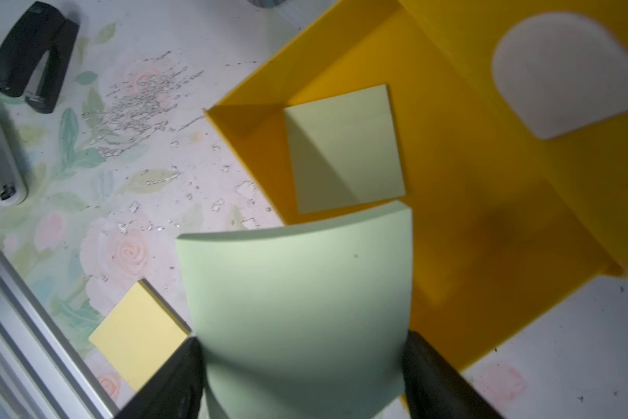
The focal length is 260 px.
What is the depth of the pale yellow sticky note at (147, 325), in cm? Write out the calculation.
Physical span ≈ 8.4 cm
Edges: (111, 364), (167, 305)
Apparent span = √((167 - 111)² + (364 - 305)²) = 81 px
Depth = focal length · physical span / apparent span = 260 · 8.4 / 81 = 27.0 cm
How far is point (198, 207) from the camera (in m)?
0.285
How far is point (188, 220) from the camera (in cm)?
28.5
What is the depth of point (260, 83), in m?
0.171
